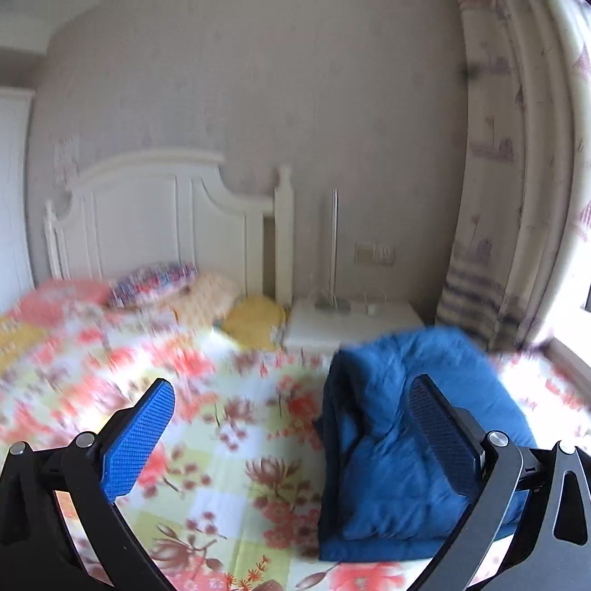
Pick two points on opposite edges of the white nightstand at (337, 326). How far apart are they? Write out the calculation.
Physical size ≈ 43.7 cm
Edges: (288, 324), (408, 329)
Size in the image = sqrt((408 - 288)^2 + (329 - 324)^2) = 120 px
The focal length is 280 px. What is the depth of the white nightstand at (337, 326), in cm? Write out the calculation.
Depth = focal length * physical size / size in the image = 280 * 43.7 / 120 = 102.0 cm
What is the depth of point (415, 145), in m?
0.937
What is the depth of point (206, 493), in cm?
25.6
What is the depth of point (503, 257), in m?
0.700
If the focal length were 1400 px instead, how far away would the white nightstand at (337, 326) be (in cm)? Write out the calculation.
Depth = focal length * physical size / size in the image = 1400 * 43.7 / 120 = 509.8 cm
